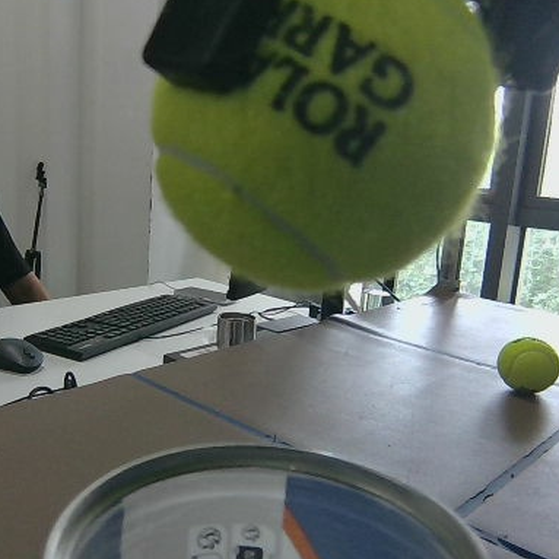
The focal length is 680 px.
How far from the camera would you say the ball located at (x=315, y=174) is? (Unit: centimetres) It's about 10.9 centimetres away.
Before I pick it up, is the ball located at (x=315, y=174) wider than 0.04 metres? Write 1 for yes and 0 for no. 1
